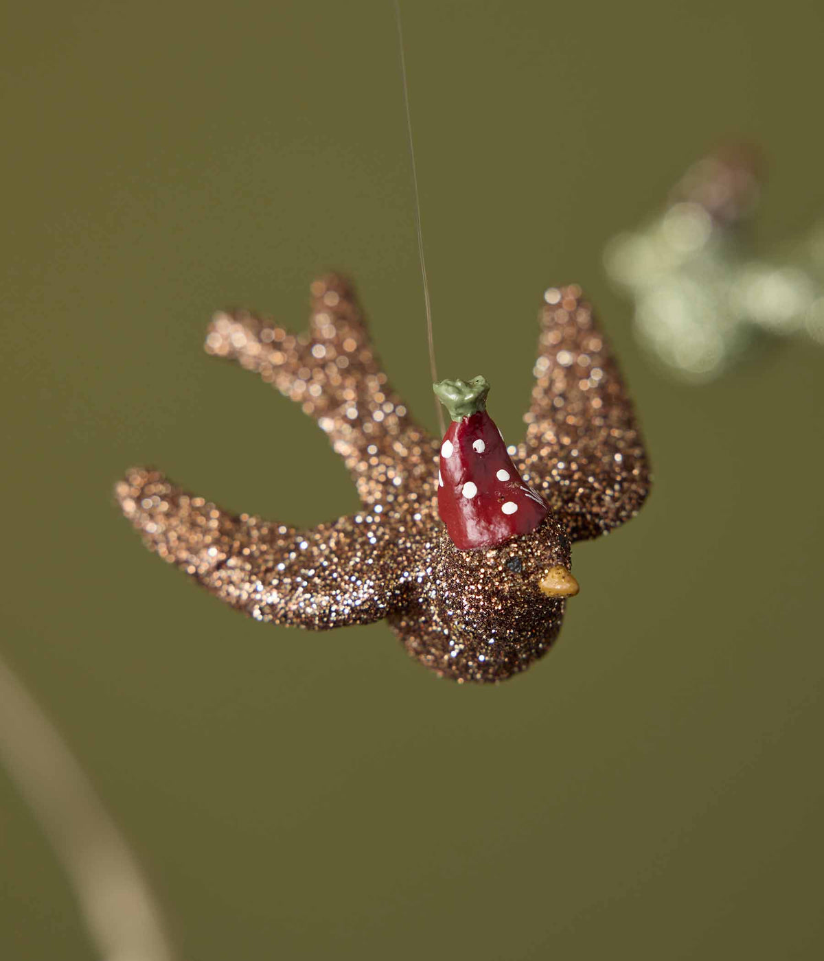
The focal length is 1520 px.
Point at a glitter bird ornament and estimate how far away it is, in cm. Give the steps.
Position in the image: (397, 476)
Edges: (128, 518), (647, 476)
Span in the image = sqrt((647 - 128)^2 + (518 - 476)^2) = 521 px
Actual span: about 7.2 cm
Depth = focal length * actual span / span in the image = 1520 * 7.2 / 521 = 21.0 cm
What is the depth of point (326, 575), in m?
0.204
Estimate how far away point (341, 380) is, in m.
0.227
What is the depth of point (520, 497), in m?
0.191
